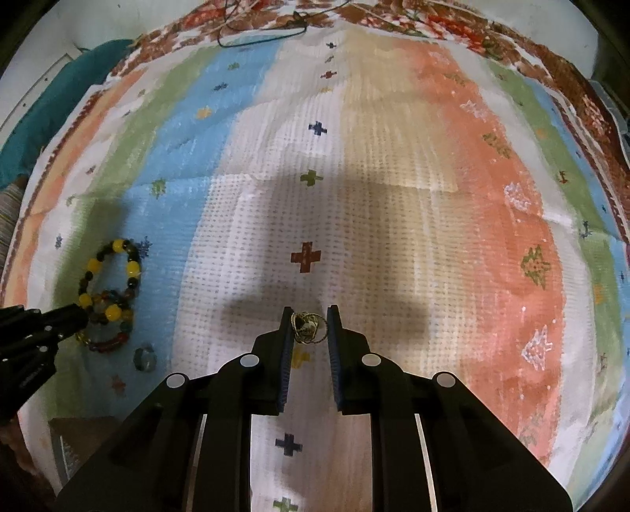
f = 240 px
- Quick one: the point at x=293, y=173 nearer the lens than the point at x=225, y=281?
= no
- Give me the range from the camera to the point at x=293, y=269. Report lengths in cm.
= 14.7
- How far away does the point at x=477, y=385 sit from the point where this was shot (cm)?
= 11.5
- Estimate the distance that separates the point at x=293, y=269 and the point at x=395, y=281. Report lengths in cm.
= 6.3
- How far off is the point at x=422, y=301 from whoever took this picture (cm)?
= 13.6
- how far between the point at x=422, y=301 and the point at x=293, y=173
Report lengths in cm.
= 12.6
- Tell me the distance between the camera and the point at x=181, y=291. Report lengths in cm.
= 14.8
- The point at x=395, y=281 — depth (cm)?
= 14.1
